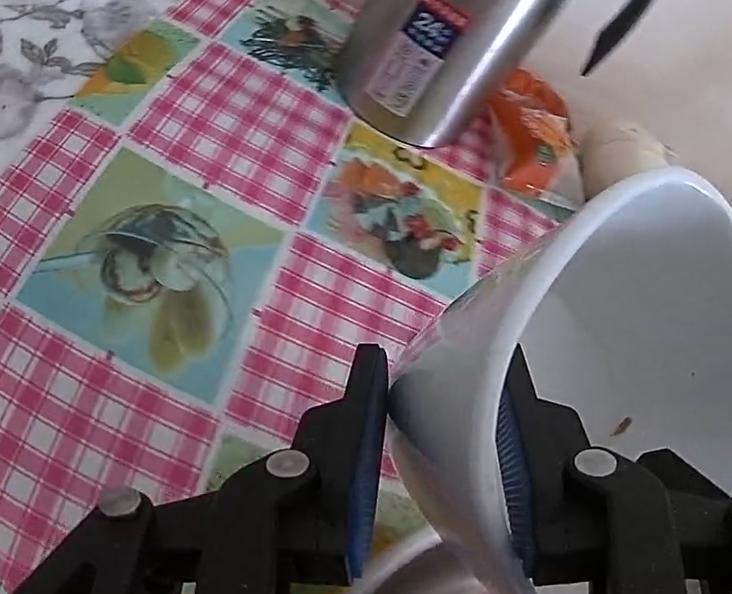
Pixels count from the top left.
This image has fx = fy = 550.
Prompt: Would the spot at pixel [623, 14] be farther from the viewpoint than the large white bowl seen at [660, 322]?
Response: Yes.

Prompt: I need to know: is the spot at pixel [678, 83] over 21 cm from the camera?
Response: Yes.

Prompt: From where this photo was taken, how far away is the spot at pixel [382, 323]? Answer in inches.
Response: 12.6 in.

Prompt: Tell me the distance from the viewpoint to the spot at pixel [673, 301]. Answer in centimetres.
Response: 14.1 cm.

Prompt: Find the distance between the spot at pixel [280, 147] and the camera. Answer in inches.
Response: 13.6 in.

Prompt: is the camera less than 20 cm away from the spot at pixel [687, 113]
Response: No.

